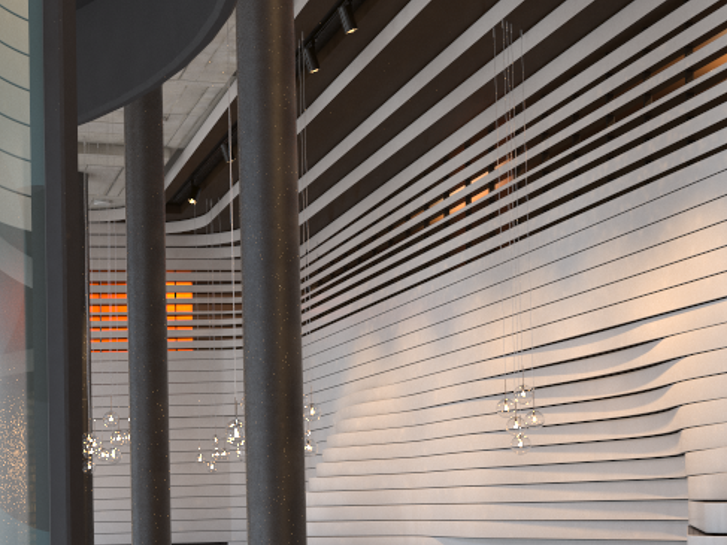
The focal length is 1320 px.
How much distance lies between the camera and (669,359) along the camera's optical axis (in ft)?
33.7

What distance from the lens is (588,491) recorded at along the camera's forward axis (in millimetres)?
12164

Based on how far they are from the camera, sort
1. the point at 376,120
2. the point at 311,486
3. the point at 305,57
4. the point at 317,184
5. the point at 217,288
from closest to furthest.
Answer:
the point at 305,57 → the point at 376,120 → the point at 311,486 → the point at 317,184 → the point at 217,288

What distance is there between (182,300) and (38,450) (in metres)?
19.7

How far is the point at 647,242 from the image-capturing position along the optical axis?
1060cm

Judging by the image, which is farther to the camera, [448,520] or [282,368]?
[448,520]

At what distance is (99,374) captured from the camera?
20416 mm

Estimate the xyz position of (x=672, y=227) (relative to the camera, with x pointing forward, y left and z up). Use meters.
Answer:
(10.26, -2.34, 0.32)

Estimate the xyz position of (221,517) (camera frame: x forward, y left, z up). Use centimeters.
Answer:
(2024, 221, -382)

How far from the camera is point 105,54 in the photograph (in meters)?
3.22

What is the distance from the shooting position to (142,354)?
12.3 m

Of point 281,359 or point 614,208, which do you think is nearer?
point 281,359

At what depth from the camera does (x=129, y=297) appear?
12.5 meters

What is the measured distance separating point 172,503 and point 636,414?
1078 cm

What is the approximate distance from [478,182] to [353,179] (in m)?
3.01

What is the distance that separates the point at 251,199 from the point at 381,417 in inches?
303

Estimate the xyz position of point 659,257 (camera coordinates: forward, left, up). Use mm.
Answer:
(10417, -2279, 100)

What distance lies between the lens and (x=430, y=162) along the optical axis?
15074 millimetres

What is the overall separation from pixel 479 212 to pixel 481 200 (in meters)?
0.14

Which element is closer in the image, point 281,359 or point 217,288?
point 281,359

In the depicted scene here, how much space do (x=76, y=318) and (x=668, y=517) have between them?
422 inches

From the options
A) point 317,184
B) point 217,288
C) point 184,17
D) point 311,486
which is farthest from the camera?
point 217,288

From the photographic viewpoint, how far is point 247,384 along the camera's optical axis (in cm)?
818
